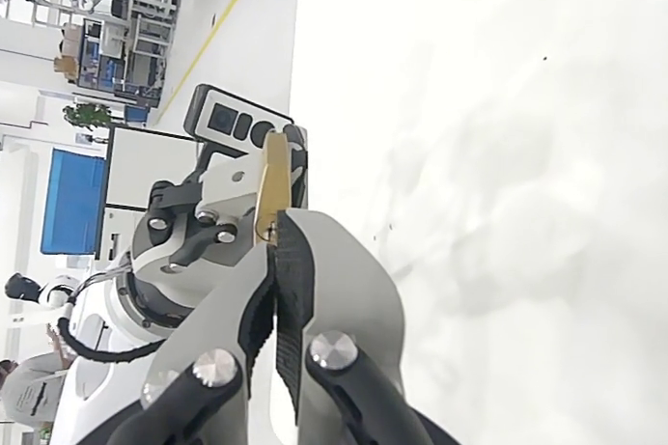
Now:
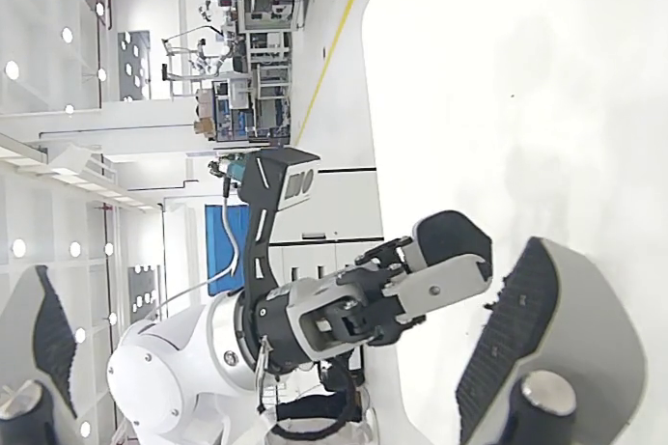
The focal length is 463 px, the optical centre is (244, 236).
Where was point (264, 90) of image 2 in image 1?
[141, 43]
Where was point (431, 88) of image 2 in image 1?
[397, 39]
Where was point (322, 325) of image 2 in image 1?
moved
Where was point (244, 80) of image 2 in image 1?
[121, 27]
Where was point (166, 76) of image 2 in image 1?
out of view
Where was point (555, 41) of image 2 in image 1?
out of view
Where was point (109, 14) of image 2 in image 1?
out of view
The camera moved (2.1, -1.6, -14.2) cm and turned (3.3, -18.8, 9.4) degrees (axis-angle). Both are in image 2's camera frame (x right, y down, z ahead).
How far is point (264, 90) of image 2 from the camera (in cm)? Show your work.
In image 1: (141, 43)
Lens distortion: small
With the camera's turn undone = (141, 43) rotated by (-3.3, 18.8, -9.4) degrees = (268, 85)
Disparity in y = 85 - 90 = -5 px, too small to triangulate
Depth by eye: about 637.6 cm
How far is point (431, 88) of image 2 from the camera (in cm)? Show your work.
In image 1: (397, 39)
Lens distortion: small
With the camera's turn undone = (397, 39) rotated by (-3.3, 18.8, -9.4) degrees = (545, 1)
Disparity in x = 545 - 431 = 114 px
Pixels from centre = 545 - 244 = 301 px
Depth = (focal length * move right - pixels from centre * move ahead) / disparity = (463 * 2.1 - 301 * (-14.2)) / 114 = (972.3 - (-4274.2)) / 114 = 5246.5 / 114 = 46.0 cm
